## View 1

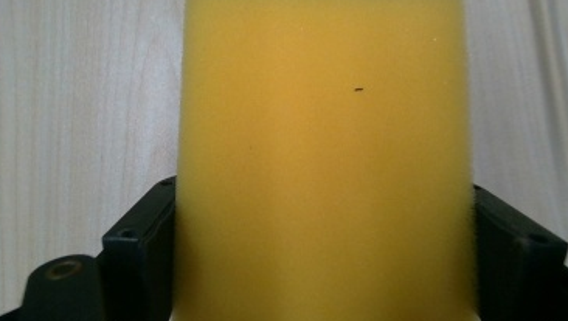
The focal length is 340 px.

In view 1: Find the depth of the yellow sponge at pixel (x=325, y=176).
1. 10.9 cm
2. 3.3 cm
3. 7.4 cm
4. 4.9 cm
3

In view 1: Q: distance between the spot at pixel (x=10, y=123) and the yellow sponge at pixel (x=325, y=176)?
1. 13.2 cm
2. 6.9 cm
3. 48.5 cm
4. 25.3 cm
1

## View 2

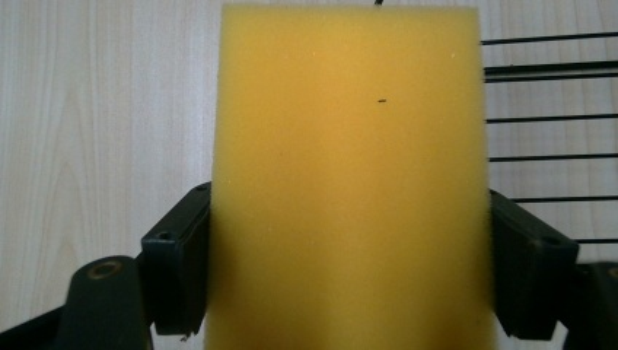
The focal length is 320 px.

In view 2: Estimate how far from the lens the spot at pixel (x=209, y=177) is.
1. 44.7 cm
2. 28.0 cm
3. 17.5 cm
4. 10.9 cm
3

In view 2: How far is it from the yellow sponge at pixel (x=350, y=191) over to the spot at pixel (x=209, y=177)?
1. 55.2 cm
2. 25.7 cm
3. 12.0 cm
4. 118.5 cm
3

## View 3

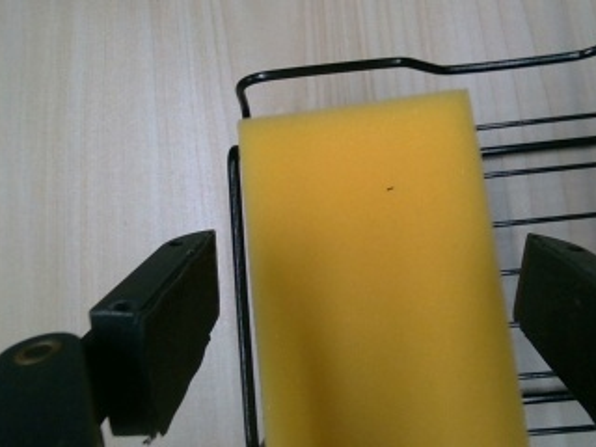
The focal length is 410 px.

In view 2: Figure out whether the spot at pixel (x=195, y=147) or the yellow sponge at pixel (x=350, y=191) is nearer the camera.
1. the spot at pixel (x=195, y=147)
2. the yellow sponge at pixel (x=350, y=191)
2

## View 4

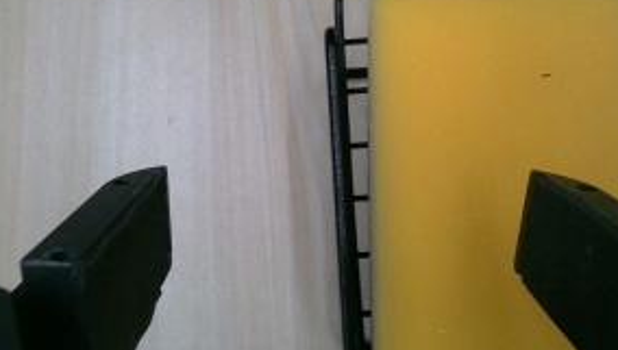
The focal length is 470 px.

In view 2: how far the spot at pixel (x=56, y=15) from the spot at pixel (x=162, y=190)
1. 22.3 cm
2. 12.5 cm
2

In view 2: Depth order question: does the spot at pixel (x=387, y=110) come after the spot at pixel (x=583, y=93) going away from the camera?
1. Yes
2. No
2

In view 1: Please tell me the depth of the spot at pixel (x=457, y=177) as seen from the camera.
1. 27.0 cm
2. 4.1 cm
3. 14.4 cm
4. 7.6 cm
4

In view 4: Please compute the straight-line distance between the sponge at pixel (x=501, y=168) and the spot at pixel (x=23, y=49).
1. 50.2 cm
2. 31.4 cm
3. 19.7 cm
3

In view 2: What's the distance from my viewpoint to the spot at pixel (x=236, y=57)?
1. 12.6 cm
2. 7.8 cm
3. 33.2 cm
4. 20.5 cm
2

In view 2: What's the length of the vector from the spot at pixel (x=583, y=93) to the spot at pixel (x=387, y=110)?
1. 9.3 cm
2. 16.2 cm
2

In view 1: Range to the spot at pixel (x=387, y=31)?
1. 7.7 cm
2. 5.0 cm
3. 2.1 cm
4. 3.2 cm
1

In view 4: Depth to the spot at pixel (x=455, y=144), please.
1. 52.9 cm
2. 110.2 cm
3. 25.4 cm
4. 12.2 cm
4

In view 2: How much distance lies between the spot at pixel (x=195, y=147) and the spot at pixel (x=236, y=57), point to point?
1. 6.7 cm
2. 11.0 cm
2

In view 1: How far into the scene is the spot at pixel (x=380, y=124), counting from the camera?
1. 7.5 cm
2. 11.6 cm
1

